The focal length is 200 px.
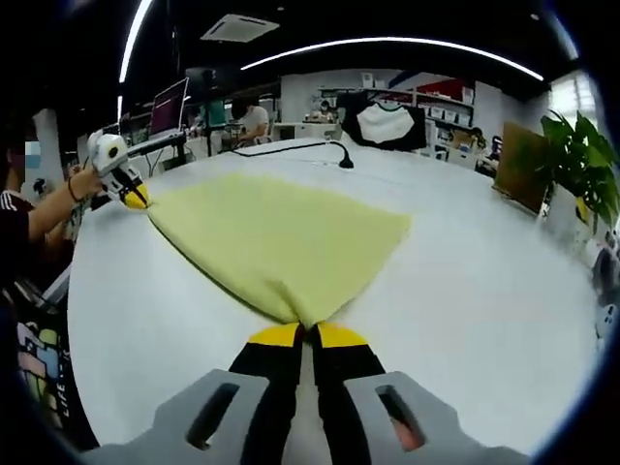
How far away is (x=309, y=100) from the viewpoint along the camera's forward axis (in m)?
5.12

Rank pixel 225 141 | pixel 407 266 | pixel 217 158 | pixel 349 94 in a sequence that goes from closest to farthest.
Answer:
pixel 407 266 < pixel 217 158 < pixel 225 141 < pixel 349 94

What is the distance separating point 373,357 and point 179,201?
35.4cm

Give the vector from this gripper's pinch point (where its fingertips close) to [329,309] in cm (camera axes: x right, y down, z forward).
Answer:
(0.4, -0.4, 0.1)

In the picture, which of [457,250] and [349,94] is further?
[349,94]

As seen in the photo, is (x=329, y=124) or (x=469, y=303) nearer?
(x=469, y=303)

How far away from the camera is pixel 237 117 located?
2.11m

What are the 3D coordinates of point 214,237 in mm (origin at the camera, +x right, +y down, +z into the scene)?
(-101, 6, 206)

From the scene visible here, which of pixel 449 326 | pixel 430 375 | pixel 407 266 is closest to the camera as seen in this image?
pixel 430 375

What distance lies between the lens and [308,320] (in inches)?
4.68

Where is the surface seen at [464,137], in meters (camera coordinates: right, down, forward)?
(2.102, -1.272, 1.910)

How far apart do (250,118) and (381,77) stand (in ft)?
13.13

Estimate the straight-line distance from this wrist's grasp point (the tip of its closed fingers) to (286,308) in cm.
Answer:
2.6

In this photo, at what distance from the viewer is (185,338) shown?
0.11 meters

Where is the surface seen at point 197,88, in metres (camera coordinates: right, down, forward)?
(-1.107, -1.442, 1.454)

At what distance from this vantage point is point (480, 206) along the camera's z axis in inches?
12.31

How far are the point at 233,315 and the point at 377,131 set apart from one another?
1.08 meters

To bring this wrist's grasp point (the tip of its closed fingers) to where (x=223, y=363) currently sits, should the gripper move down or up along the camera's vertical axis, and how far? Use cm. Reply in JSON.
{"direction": "down", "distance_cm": 2.5}

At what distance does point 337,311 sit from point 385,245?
0.323ft

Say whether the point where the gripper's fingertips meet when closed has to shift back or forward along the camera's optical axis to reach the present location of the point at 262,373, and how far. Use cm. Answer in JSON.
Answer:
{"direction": "back", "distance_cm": 6.6}

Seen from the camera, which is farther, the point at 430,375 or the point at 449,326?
the point at 449,326

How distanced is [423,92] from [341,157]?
194.08 inches

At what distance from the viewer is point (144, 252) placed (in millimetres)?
188

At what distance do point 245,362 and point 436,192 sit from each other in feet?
1.45

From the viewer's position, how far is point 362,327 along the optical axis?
0.405 ft

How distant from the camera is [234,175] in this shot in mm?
412

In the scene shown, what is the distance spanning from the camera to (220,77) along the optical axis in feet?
4.94
